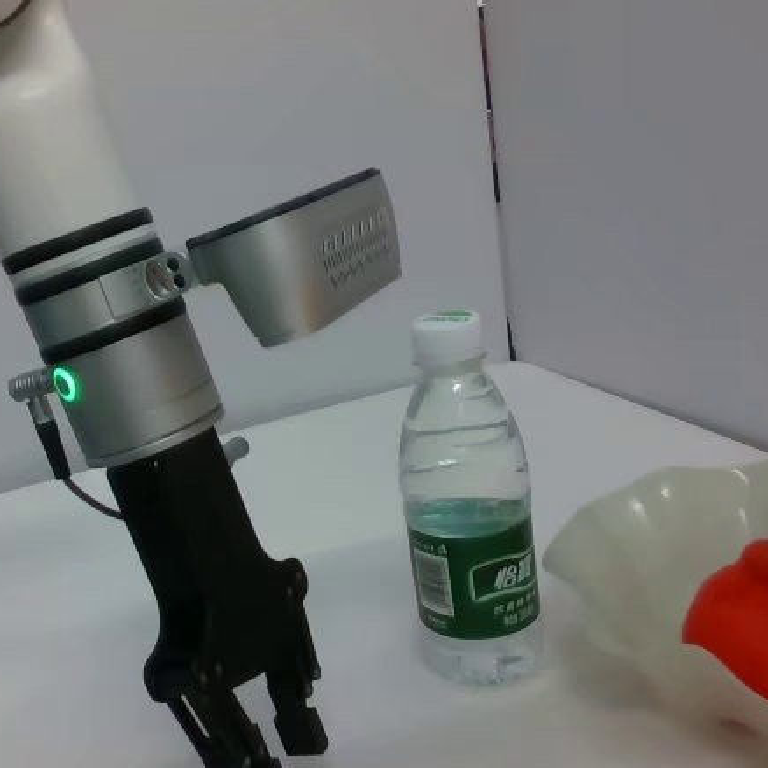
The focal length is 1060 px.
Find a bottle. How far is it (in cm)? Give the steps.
Location: (463, 469)
Edges: (442, 312), (492, 684)
Apparent size = sqrt((492 - 442)**2 + (684 - 312)**2) = 375 px
True size ~ 18.0 cm
Distance = focal length * true size / apparent size = 1060 * 18.0 / 375 = 50.9 cm
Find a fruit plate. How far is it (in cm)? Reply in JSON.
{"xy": [639, 549], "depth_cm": 55.3}
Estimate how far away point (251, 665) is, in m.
0.41
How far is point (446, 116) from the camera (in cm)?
92.6
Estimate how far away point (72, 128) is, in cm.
38.1
